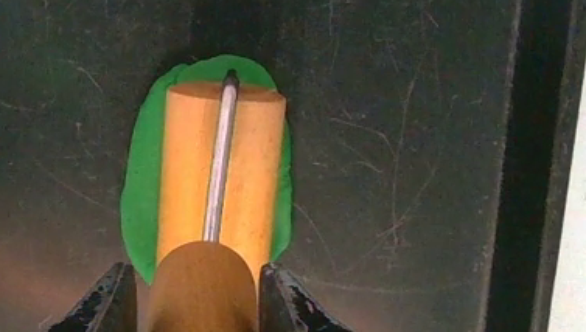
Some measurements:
### Can you tell if pixel 459,107 is closer to the camera than pixel 190,146? (yes/no)
No

### 8 centimetres: is pixel 299,314 farther than that from the camera? (yes/no)
Yes

### Could you tell me how far apart pixel 387,298 and pixel 299,314 really are? In centimeters, please.
15.9 centimetres

